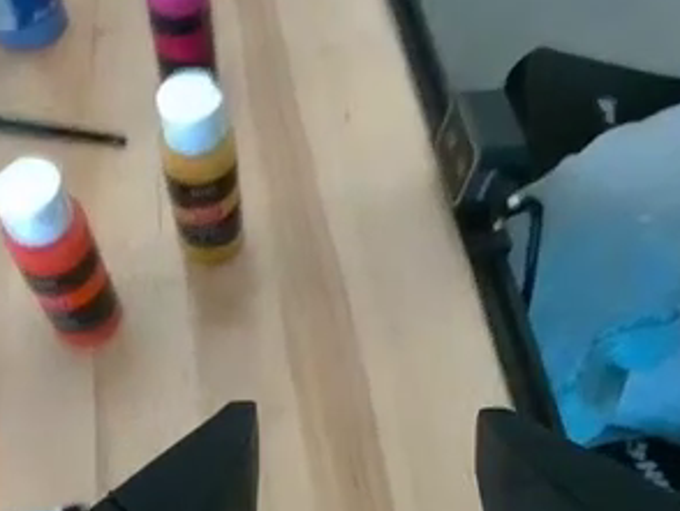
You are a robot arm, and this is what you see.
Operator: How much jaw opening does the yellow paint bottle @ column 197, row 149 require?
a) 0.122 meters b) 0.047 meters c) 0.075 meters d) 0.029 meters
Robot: d)
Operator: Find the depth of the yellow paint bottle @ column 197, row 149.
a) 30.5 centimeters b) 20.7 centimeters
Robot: a)
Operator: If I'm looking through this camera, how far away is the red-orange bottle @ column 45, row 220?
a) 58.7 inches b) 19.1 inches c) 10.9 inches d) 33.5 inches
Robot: c)
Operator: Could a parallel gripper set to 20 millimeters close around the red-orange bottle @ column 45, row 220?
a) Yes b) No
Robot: b)
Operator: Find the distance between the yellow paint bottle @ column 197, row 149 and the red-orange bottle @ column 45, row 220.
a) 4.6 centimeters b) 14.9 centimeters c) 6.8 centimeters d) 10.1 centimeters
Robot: c)
